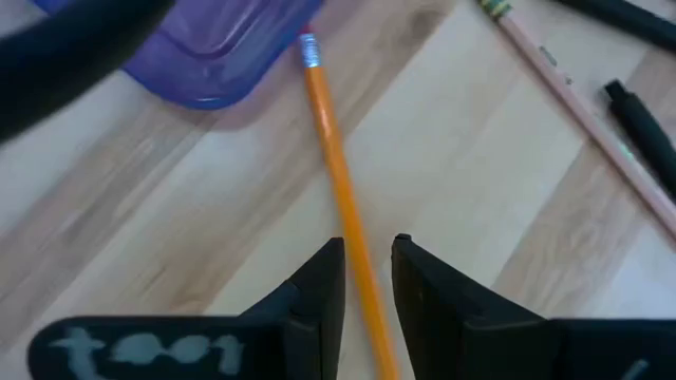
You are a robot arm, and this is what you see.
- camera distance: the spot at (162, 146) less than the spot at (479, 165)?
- yes
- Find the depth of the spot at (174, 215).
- 0.129m
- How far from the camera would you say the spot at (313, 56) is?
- 0.141m
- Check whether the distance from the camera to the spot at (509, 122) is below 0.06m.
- no
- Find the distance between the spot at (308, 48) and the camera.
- 0.141m
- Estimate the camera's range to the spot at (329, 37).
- 0.146m
